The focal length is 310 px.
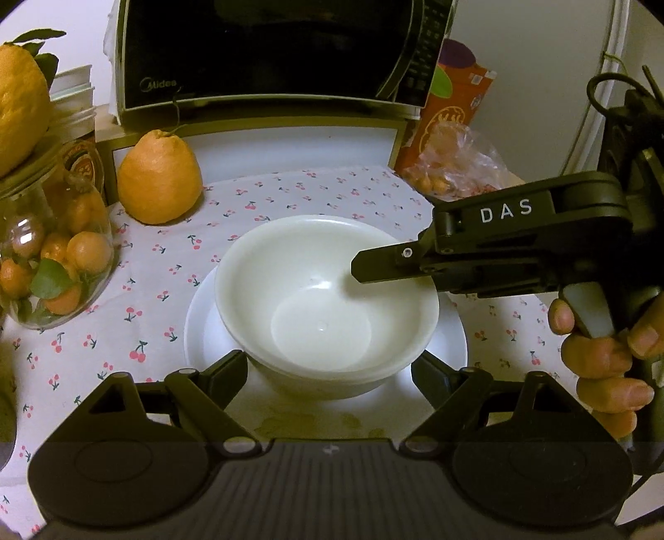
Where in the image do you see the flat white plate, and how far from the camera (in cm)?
(198, 323), 17.3 cm

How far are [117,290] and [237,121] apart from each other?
260mm

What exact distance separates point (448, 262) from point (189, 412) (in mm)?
115

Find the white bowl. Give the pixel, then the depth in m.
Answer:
(323,291), 0.194 m

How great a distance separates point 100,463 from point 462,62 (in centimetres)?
61.5

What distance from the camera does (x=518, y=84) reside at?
55.2 cm

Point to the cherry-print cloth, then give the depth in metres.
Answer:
(291, 187), 0.389 metres

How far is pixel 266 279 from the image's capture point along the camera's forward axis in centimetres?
17.8

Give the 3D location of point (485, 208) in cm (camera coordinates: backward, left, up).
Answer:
(-10.1, -5.7, 2.7)

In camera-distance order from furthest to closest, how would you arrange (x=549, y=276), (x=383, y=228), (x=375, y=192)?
(x=375, y=192) > (x=383, y=228) > (x=549, y=276)

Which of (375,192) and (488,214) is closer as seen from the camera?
(488,214)

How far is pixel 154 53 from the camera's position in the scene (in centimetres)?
20.0

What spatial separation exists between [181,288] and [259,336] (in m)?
0.115

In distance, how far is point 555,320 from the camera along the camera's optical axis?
0.118 metres

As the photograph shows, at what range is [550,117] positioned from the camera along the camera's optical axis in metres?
0.528

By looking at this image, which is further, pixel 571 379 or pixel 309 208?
pixel 309 208

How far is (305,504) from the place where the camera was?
0.042 metres

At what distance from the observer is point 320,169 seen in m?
0.446

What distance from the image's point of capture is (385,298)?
0.592 ft

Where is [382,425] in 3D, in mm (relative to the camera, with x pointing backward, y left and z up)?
(-157, -30, -80)
